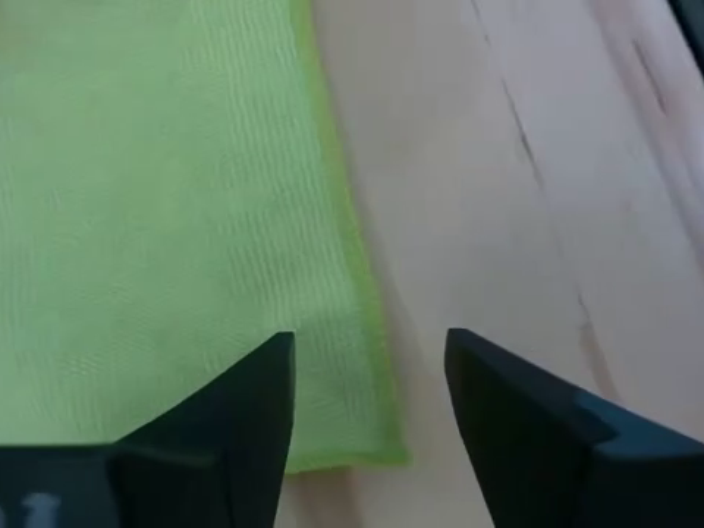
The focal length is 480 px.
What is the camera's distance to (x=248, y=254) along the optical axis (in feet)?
0.409

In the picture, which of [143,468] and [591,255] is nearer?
[143,468]

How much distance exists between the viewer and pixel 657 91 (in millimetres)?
134

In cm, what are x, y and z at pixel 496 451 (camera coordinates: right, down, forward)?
(2.4, 3.2, 8.2)

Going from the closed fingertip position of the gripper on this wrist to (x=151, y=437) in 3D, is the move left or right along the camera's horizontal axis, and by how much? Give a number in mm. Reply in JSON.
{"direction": "left", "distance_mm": 29}

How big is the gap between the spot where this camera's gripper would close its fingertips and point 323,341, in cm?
1.6

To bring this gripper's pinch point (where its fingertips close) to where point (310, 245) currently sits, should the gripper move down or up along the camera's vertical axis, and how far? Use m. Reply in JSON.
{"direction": "up", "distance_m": 0.025}

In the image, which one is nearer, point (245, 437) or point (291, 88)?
point (245, 437)

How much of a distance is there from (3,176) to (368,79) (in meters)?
0.105

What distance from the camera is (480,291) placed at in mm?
125

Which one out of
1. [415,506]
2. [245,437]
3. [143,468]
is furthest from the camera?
[415,506]

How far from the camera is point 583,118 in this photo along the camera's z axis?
13.2 centimetres

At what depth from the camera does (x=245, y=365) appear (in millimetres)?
84

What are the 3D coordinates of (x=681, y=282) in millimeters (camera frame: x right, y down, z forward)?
(85, 5, 127)

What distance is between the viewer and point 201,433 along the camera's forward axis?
0.196 feet

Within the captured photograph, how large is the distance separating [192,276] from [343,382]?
0.158 ft

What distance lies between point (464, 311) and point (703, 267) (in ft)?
0.209

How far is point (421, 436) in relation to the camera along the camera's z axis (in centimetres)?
12.0

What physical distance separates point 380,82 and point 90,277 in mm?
95

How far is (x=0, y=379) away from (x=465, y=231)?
129mm

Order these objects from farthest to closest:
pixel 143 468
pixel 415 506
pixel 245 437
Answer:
1. pixel 415 506
2. pixel 245 437
3. pixel 143 468

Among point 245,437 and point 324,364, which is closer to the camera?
point 245,437

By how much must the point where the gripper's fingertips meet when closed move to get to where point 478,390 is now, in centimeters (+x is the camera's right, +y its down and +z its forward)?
(1.9, 0.3, -2.3)

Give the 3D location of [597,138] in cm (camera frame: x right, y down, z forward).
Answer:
(6.6, -3.4, 13.2)

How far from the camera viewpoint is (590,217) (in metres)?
0.129

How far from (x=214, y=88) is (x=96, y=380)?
8.5cm

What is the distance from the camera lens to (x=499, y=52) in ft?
0.439
